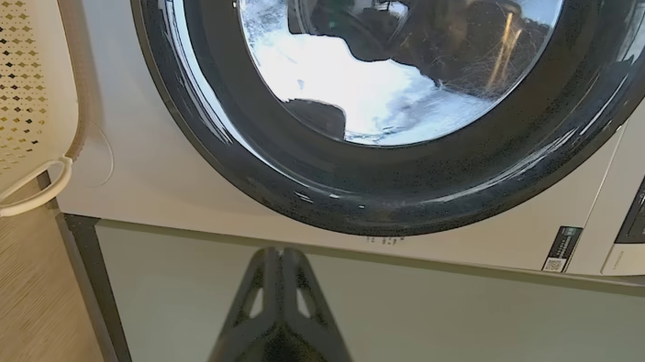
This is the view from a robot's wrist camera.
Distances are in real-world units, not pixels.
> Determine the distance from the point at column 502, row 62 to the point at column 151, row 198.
~17.4 inches
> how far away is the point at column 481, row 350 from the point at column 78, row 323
25.7 inches or so.
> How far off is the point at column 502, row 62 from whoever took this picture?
17.9 inches, roughly.
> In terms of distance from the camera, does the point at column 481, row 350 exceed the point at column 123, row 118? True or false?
true
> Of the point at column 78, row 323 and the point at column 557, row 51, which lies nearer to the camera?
Closer: the point at column 557, row 51
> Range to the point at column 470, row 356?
Depth: 25.4 inches.
